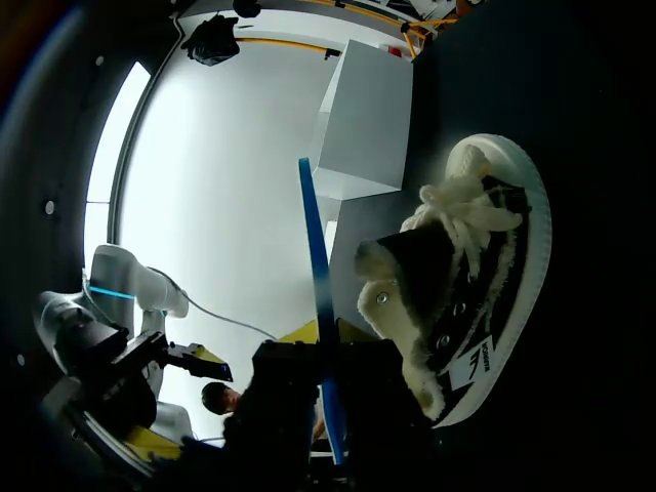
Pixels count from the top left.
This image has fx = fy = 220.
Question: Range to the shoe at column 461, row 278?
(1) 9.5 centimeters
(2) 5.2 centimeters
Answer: 1

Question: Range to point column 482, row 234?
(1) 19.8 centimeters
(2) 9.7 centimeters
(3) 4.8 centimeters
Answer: 2

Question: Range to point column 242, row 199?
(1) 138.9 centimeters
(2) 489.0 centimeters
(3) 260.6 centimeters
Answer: 1

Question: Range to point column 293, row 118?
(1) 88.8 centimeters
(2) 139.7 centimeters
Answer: 2

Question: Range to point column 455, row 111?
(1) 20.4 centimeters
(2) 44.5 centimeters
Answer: 1

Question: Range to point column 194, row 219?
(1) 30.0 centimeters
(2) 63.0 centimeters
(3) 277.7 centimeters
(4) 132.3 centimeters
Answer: 4

